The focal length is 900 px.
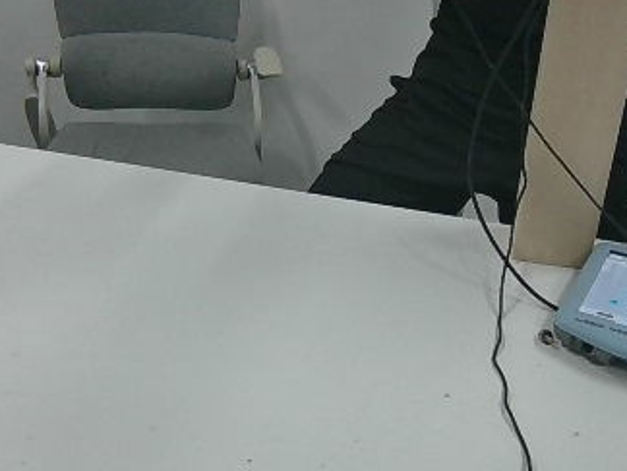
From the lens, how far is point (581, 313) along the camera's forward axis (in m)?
0.909

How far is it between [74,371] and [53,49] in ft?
6.169

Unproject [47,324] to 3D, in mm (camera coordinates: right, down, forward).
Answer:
(-259, 88, 907)

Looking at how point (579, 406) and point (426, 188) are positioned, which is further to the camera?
point (426, 188)

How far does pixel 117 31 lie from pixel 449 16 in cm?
109.0

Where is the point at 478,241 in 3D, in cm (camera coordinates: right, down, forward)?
(20.7, 0.7, 111.5)

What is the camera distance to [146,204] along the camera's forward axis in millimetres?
1160

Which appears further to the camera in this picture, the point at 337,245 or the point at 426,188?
the point at 426,188

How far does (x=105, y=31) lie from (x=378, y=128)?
1.084m

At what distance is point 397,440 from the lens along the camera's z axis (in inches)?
30.40

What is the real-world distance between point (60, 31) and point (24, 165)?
3.490ft

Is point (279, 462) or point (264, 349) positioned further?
point (264, 349)

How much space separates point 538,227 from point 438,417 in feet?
1.094

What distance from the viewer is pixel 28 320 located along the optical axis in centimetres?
91.3

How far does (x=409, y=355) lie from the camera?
886 mm

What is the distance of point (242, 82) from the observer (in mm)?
2396

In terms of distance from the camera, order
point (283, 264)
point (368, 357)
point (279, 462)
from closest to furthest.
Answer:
point (279, 462), point (368, 357), point (283, 264)

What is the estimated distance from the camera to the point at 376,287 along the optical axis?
100.2 cm

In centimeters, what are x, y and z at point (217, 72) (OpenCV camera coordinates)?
(-23.3, -40.0, 225.7)

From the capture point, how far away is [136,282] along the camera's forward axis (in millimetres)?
989

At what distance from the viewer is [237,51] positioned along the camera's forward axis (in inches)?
89.94

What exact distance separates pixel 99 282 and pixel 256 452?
32.1cm

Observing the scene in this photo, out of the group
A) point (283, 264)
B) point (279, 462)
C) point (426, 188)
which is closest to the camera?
point (279, 462)
